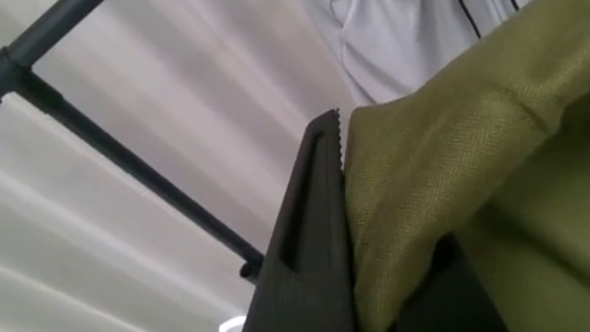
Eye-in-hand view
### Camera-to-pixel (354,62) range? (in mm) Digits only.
643

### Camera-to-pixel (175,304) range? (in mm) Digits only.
1492

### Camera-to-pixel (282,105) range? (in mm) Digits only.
1212

